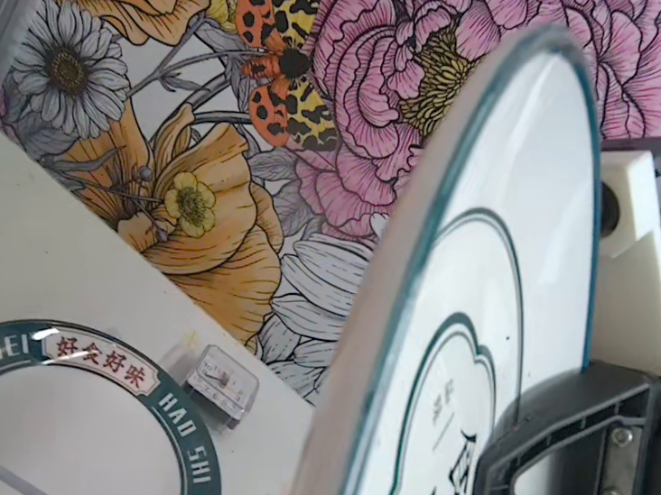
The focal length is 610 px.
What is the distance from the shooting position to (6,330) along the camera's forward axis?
409 millimetres

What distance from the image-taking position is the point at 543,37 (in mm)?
113

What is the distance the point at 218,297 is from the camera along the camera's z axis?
0.69 metres

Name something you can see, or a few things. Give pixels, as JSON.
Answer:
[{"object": "flat plate", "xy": [60, 478]}]

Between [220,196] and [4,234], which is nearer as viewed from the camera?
[4,234]

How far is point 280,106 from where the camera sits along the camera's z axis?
0.61m

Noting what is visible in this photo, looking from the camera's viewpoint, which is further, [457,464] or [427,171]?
[457,464]

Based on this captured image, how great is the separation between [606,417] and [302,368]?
0.52 metres

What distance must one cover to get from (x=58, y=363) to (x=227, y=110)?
291 millimetres

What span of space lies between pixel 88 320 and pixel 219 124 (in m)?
0.23

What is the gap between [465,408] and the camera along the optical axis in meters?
0.14

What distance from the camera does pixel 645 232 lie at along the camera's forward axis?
0.678 ft

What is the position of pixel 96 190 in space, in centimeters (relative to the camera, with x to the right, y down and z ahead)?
(-25.2, -5.3, 67.8)

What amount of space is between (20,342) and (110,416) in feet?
0.25

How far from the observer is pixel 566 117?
14.7cm

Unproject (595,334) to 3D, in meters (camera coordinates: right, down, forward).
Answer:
(0.097, 0.030, 0.218)

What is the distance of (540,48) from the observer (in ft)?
0.37

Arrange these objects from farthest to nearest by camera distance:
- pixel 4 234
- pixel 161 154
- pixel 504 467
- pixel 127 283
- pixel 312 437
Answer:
1. pixel 161 154
2. pixel 127 283
3. pixel 4 234
4. pixel 504 467
5. pixel 312 437
